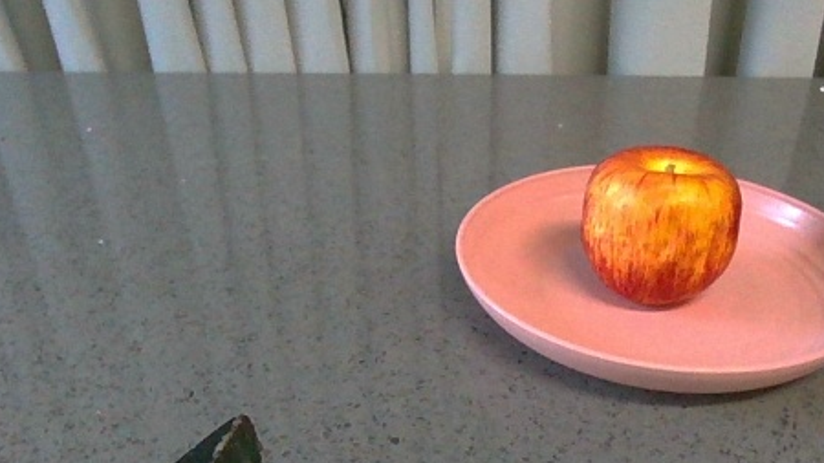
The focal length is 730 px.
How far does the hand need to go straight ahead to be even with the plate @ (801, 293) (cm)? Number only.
21.7
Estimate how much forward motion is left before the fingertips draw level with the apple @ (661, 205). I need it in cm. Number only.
19.8
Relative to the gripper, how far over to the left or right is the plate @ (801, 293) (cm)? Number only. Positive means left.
-14.0
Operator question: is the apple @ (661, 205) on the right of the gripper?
Yes.
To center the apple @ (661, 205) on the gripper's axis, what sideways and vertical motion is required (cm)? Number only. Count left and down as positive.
(-6.3, 5.8)
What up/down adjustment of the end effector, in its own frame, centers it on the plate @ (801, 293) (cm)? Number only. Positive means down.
11.2
